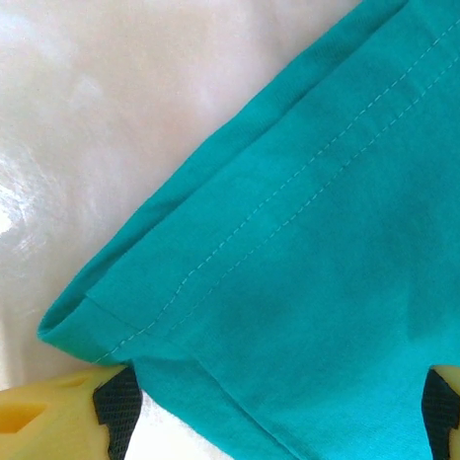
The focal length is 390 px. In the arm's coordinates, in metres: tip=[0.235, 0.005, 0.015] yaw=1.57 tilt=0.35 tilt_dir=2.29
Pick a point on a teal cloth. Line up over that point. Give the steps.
Teal cloth: pixel (387, 221)
Spot straight below the gripper: (273, 371)
Gap right in the picture: about 0.029 m
Gap up in the picture: about 0.037 m
Picture right, in the arm's axes = (cos(yaw), sin(yaw)) = (cos(1.57), sin(1.57)) = (0.001, 1.000)
Picture up, in the arm's axes = (-sin(yaw), cos(yaw)) = (-1.000, 0.001)
Move = gap right * picture right + gap up * picture up = 0.029 * (0.001, 1.000) + 0.037 * (-1.000, 0.001) = (-0.037, 0.029) m
Target = tip + move = (0.235, 0.005) + (-0.037, 0.029) = (0.198, 0.034) m
Distance to move = sqrt((-0.037)^2 + 0.029^2) = 0.047 m
Lined up already (within 0.02 m)? 0.047 >= 0.02, so no
